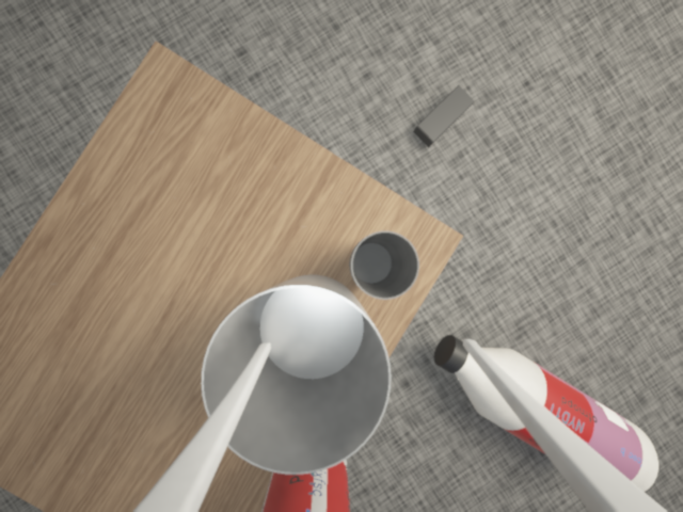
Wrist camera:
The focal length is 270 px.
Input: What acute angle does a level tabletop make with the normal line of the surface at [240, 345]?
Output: ~1 deg
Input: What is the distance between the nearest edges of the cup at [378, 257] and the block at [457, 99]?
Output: ~10.9 cm
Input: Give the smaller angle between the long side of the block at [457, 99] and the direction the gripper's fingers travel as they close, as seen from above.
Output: ~44 deg
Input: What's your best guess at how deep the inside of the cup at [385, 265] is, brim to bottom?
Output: ~6.6 cm
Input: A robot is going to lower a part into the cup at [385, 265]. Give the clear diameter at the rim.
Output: ~4.7 cm
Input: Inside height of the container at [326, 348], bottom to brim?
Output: ~11.2 cm
